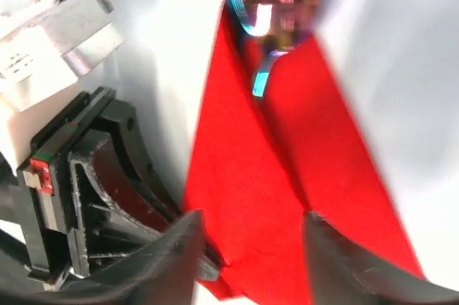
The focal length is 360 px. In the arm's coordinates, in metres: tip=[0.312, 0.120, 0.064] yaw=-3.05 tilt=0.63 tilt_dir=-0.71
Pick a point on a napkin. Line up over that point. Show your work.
Napkin: at (279, 202)
Going straight down, the gripper lands at: (295, 162)
Gap right in the image ≈ -0.007 m
Gap up in the image ≈ -0.025 m
Image right, in the arm's axes = (cos(yaw), sin(yaw)) = (cos(-3.05), sin(-3.05)) = (-0.996, -0.091)
Image up, in the arm's axes = (-sin(yaw), cos(yaw)) = (0.091, -0.996)
Move = gap right × image right + gap up × image up = -0.007 × (-0.996, -0.091) + (-0.025) × (0.091, -0.996) = (0.005, 0.026) m
Goal = tip + move = (0.312, 0.120) + (0.005, 0.026) = (0.317, 0.146) m
Distance to move = √(0.005² + 0.026²) = 0.026 m
Already lined up (within 0.02 m)? 0.026 ≥ 0.02, so no
